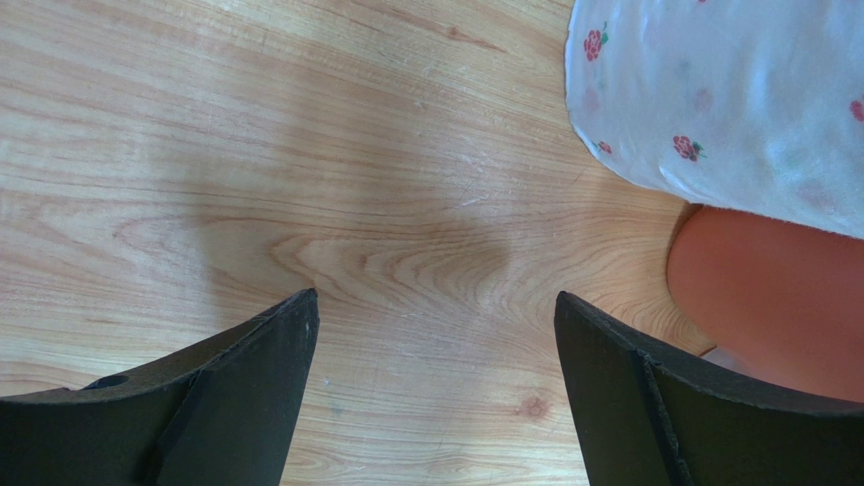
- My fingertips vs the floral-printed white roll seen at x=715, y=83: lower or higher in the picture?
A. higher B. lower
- B
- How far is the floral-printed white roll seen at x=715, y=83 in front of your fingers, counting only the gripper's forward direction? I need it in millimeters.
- 14 mm
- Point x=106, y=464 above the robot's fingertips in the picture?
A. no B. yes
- A
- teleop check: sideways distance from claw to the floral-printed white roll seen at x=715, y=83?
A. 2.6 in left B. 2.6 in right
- B
